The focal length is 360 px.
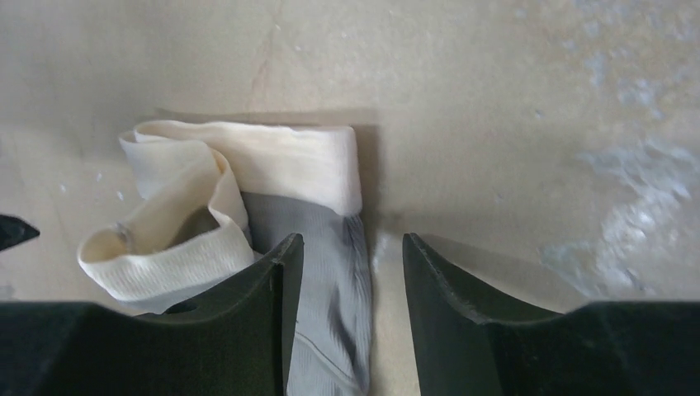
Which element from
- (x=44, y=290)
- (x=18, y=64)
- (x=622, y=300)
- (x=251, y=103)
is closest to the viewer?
(x=622, y=300)

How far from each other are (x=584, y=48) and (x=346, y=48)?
8.0 centimetres

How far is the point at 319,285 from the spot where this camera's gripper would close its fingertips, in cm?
4.0

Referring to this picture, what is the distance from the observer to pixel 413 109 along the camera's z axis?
5.31 inches

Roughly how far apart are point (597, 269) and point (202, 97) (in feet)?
0.612

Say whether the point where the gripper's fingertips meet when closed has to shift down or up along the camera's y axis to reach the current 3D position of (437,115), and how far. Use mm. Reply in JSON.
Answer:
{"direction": "up", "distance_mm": 48}

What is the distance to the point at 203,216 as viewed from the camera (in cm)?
15.7

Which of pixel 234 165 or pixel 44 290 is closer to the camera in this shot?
pixel 234 165

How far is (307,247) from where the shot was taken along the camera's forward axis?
0.570 ft

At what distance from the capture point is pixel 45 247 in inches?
12.58

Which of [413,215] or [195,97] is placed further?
[195,97]

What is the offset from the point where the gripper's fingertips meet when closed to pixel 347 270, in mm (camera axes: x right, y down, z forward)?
(-3, 16, 18)

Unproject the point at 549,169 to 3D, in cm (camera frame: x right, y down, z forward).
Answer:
(6.6, -1.2, 12.1)

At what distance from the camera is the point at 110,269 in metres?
0.124

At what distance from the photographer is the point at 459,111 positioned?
12.8cm

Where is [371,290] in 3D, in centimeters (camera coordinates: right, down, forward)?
(0.7, 4.2, 17.3)

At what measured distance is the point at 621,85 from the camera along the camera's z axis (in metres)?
0.105

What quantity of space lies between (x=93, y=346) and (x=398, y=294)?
143mm

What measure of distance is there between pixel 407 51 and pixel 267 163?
7.9cm

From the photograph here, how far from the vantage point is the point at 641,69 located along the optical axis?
4.02 inches

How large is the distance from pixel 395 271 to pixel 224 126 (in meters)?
0.106

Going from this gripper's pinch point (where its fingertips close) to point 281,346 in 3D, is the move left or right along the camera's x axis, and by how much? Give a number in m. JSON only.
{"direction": "left", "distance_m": 0.020}

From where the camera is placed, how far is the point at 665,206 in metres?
0.111

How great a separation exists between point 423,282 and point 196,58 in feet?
0.495

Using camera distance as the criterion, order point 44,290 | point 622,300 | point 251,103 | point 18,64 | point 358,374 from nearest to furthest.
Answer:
point 622,300
point 251,103
point 358,374
point 18,64
point 44,290

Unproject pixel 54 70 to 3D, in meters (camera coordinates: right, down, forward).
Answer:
(-0.191, -0.084, 0.224)

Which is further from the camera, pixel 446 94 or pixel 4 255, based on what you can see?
pixel 4 255
